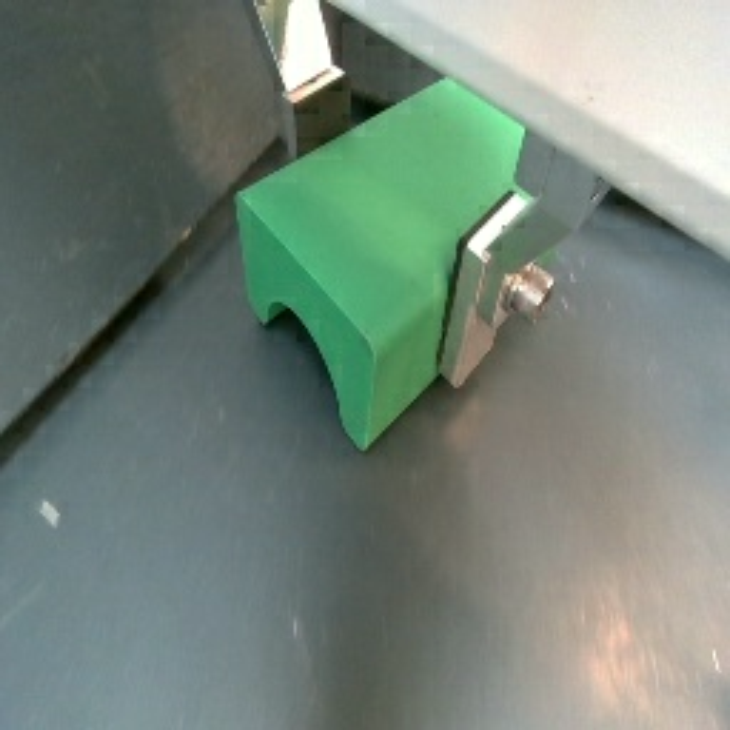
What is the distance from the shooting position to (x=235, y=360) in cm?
14.5

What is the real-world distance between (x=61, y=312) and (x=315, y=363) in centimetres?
7.7

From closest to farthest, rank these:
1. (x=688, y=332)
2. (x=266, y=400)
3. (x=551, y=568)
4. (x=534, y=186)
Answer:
(x=534, y=186) < (x=551, y=568) < (x=266, y=400) < (x=688, y=332)

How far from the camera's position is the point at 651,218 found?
0.639 ft

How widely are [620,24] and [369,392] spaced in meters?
0.08

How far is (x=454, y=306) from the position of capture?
0.12m

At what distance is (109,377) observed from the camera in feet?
0.46

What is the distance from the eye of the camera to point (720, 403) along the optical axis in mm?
145

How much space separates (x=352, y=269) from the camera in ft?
0.39

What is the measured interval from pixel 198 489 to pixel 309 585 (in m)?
0.04

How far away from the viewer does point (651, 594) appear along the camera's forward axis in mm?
114

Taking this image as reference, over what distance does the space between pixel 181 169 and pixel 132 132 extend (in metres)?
0.02

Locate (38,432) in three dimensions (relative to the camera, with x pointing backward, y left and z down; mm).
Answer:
(-129, 93, 14)

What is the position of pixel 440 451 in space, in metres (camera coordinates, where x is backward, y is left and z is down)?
(-0.132, -0.025, 0.019)

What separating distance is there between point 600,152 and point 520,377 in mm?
89

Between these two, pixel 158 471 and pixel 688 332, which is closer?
pixel 158 471

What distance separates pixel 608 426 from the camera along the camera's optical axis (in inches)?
5.48

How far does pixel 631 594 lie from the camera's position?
0.11m

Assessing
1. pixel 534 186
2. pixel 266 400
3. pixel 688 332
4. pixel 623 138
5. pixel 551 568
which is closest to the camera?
pixel 623 138

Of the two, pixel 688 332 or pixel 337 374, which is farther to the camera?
pixel 688 332

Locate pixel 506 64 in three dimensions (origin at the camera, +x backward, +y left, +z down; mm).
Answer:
(-67, -23, -35)

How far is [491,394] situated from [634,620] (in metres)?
0.06

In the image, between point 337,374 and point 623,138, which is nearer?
point 623,138
